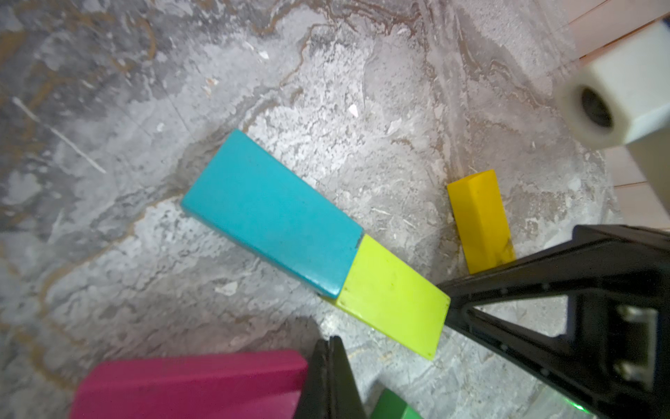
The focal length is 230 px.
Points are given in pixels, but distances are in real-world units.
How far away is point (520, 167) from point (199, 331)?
24.3 centimetres

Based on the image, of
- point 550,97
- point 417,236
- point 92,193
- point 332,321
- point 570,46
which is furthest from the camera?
point 570,46

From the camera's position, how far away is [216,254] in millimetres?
82

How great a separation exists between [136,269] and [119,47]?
0.215 ft

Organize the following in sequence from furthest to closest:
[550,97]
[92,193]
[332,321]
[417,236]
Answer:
[550,97] → [417,236] → [332,321] → [92,193]

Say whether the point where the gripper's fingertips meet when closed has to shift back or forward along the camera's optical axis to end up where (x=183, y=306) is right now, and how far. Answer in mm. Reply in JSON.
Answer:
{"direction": "back", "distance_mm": 19}

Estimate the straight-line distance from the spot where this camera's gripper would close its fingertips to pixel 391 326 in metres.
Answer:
0.03

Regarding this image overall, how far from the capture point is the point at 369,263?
9.3 cm

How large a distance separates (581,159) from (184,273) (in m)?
0.39

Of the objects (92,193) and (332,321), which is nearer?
(92,193)

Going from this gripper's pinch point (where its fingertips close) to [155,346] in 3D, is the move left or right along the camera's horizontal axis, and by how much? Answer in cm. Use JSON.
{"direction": "left", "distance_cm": 5.3}

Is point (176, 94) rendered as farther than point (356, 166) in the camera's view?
No

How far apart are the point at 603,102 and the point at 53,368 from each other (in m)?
0.20

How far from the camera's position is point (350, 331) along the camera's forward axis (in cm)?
10.5

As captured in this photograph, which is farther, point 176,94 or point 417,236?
point 417,236

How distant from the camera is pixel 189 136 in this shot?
81 millimetres

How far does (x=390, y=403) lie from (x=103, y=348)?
4.29 inches

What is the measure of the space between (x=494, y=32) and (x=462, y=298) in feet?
0.67

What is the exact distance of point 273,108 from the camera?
0.10 metres

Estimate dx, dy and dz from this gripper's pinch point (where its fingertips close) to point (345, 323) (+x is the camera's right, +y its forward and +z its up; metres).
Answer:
(0.007, 0.009, 0.005)

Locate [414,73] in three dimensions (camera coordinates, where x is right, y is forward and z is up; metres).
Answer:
(0.051, 0.140, 0.079)

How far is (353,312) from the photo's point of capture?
0.290 feet

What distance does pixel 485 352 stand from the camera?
0.15 metres

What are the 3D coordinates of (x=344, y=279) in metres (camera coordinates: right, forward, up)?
(0.006, 0.087, -0.023)

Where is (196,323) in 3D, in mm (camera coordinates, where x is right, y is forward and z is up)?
(-44, 78, -34)

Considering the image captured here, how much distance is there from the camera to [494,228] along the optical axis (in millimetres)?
139

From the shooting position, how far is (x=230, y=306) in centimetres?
8.3
